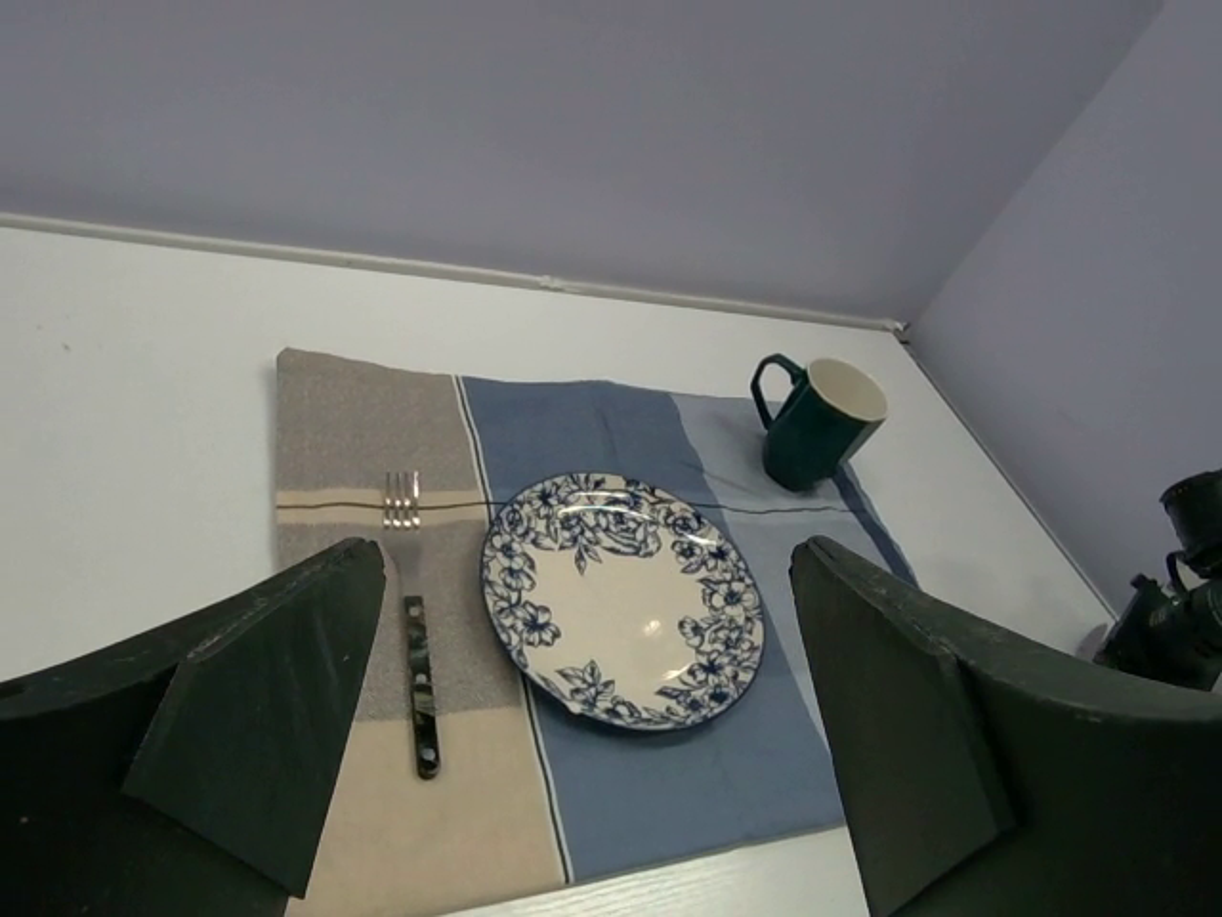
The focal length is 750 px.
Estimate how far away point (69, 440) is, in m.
0.484
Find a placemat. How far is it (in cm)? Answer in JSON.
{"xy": [545, 801], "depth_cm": 43.4}
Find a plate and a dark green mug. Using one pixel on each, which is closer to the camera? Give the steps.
Plate: at (621, 597), depth ≈ 54.8 cm
Dark green mug: at (833, 409), depth ≈ 63.6 cm
Compare the depths: 54.8 < 63.6
Closer to the camera: plate
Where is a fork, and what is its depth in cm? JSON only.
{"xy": [401, 497], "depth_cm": 54.0}
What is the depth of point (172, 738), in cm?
8.1
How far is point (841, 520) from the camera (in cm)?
70.2
